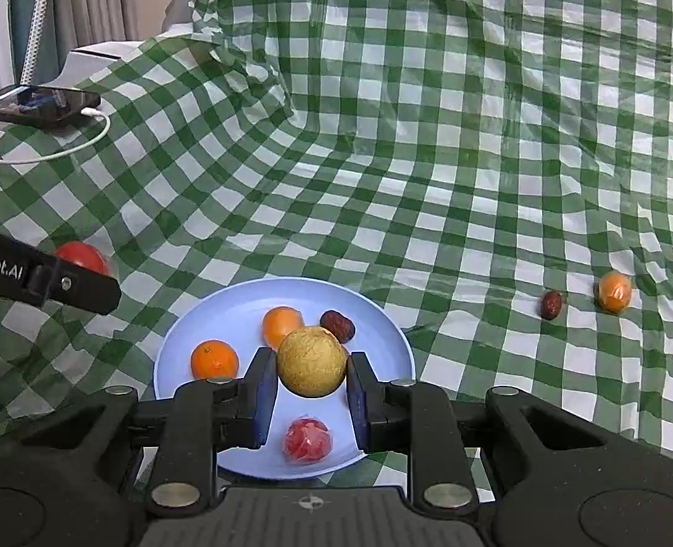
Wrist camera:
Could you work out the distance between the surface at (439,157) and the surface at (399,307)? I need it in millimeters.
291mm
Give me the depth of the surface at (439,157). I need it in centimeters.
63cm
